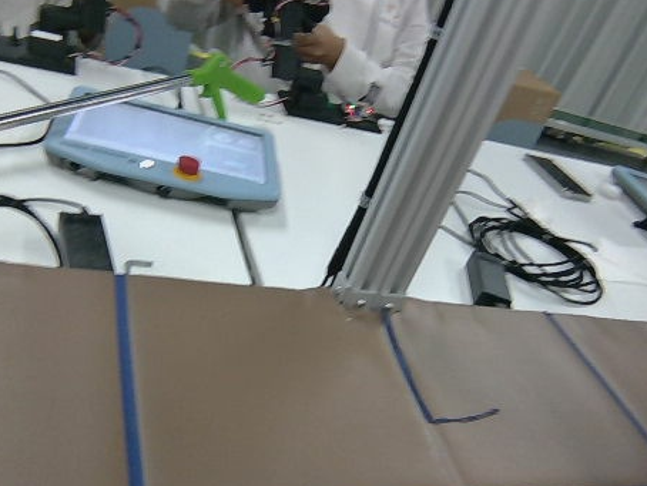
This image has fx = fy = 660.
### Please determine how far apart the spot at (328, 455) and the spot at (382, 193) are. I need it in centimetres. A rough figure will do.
Straight line: 23 cm.

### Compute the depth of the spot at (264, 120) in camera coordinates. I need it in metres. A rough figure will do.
It's roughly 1.15 m from the lens.

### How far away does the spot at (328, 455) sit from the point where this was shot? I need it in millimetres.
The camera is 488 mm from the spot at (328, 455).

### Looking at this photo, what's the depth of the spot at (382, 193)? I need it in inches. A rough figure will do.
Maybe 23 in.

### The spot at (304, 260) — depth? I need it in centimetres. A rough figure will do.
I'd say 83 cm.

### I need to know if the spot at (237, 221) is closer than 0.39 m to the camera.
Nope

